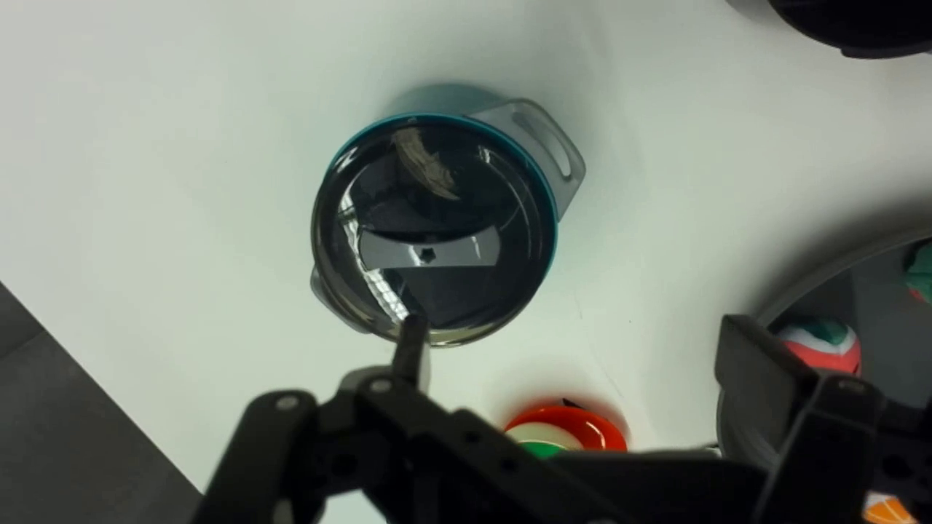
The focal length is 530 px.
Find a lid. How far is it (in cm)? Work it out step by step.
Location: (435, 224)
Edge pixels: (314, 214), (555, 244)
Size in pixels = √((555 − 314)² + (244 − 214)²) = 243 px
True size ≈ 11.2 cm
Distance = focal length × true size ÷ size in pixels = 530 × 11.2 ÷ 243 = 24.4 cm
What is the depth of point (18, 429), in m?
0.862
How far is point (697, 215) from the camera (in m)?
0.322
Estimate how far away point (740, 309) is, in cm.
35.1
